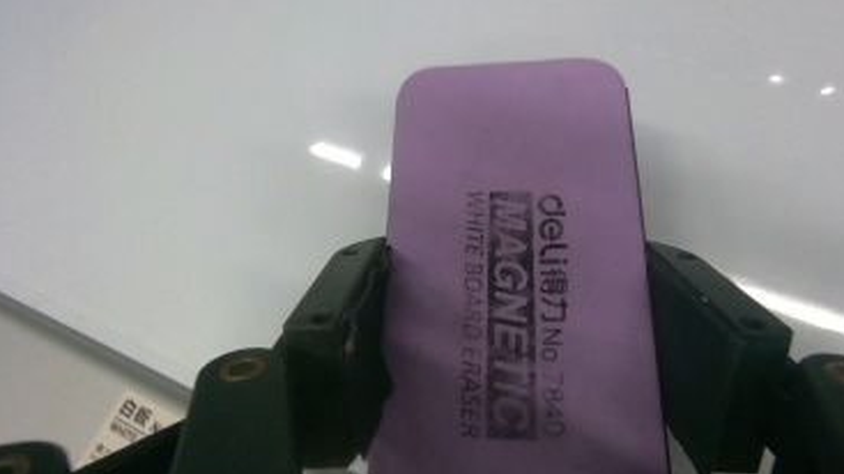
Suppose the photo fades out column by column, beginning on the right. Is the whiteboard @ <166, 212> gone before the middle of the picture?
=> no
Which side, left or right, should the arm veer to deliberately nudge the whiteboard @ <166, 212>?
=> left
